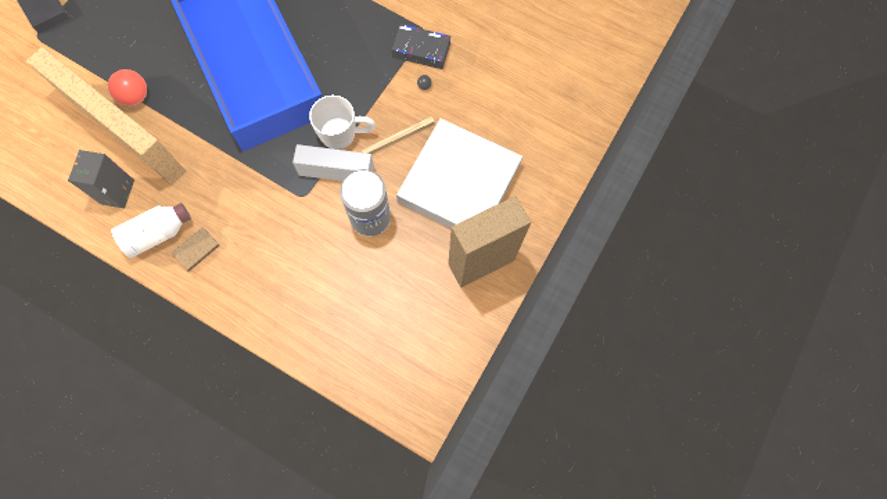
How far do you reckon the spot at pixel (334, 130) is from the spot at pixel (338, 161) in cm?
Around 9.4 cm
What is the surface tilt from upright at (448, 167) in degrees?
Around 90°
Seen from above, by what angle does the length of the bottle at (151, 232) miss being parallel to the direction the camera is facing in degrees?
Around 57°
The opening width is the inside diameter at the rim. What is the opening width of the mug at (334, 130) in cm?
Around 6.6 cm
